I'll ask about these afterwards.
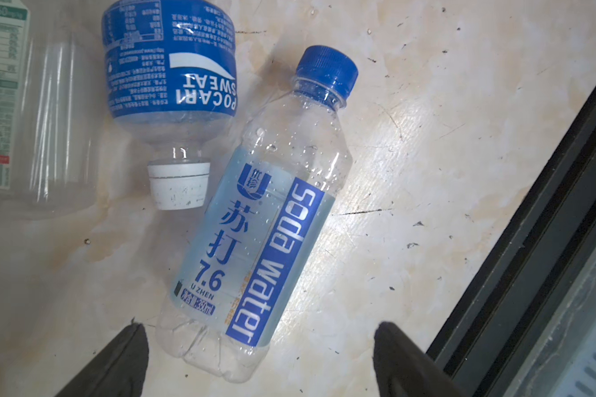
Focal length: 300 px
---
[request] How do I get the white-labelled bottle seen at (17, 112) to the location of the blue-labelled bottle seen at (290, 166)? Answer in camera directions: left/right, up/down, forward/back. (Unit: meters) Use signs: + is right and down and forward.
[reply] (0.114, 0.020, 0.015)
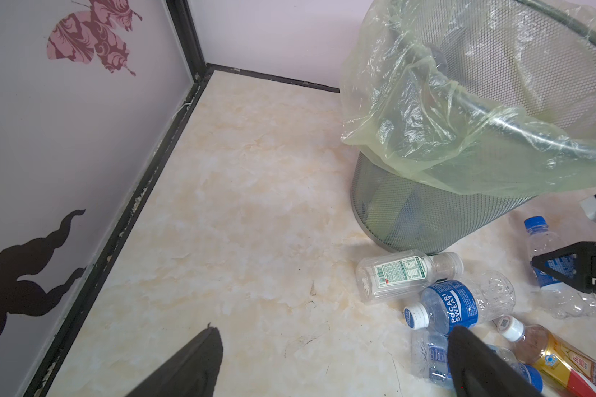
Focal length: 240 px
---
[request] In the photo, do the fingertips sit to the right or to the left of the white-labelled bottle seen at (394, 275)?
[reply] left
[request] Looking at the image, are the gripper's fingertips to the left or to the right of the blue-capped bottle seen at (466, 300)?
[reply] left
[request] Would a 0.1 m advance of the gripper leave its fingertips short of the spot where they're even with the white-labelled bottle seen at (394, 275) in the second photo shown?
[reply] Yes
